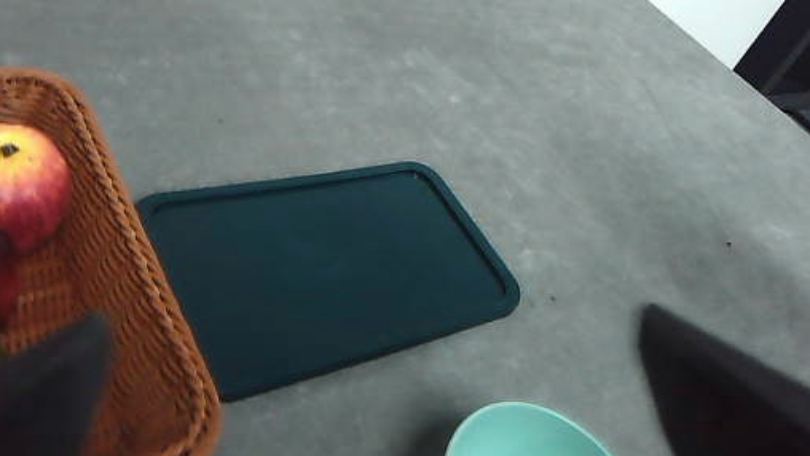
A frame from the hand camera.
In the wrist camera view, aligning the jaws with the brown wicker basket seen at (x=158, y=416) takes a move of 11 cm to the left and 18 cm down.
The brown wicker basket has a depth from the camera of 37 cm.
